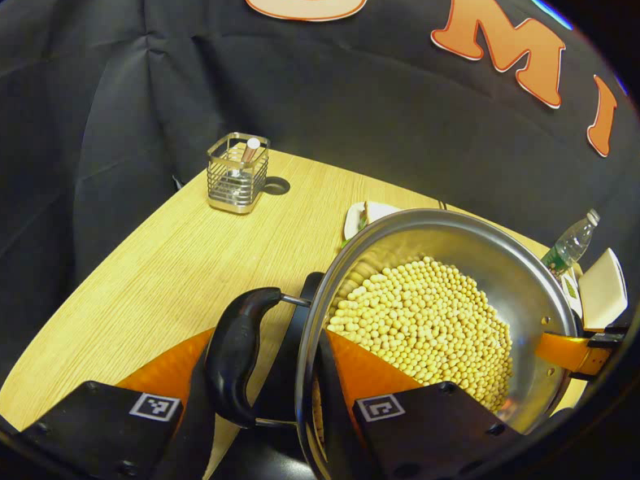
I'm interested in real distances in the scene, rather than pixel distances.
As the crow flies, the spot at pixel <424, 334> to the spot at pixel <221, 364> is 0.17 meters.
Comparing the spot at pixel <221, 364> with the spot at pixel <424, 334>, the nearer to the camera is the spot at pixel <221, 364>.
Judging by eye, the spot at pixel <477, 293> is 0.24 meters from the camera.
